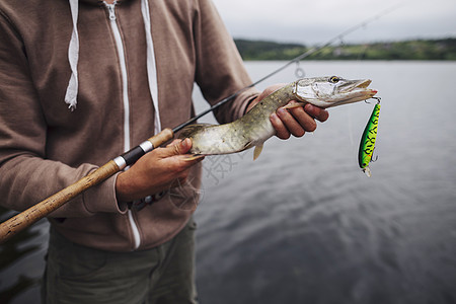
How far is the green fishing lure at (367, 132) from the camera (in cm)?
52.9
